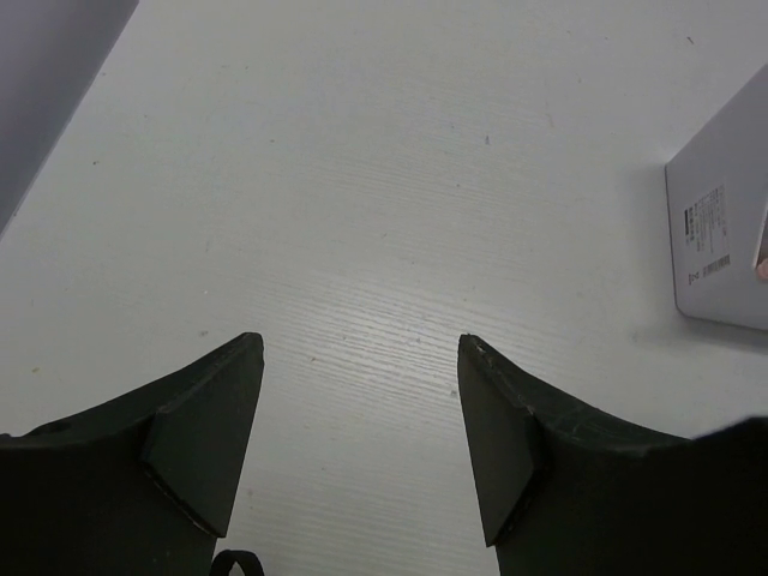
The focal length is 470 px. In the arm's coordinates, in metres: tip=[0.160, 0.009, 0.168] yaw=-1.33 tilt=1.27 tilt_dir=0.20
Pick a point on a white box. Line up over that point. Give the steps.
White box: at (718, 174)
Going straight down, the gripper lands at: (334, 414)
Offset right in the image ≈ 0.255 m
Offset up in the image ≈ 0.159 m
Image right, in the arm's axes = (cos(yaw), sin(yaw)) = (cos(-1.33), sin(-1.33)) = (0.238, -0.971)
Image up, in the arm's axes = (-sin(yaw), cos(yaw)) = (0.971, 0.238)
Move = offset right × image right + offset up × image up = 0.255 × (0.238, -0.971) + 0.159 × (0.971, 0.238) = (0.215, -0.210) m
New position = tip + move = (0.160, 0.009) + (0.215, -0.210) = (0.375, -0.201) m
Length of the move = √(0.215² + (-0.210)²) = 0.301 m
Lined up before moving (within 0.02 m)? 0.301 ≥ 0.02, so no
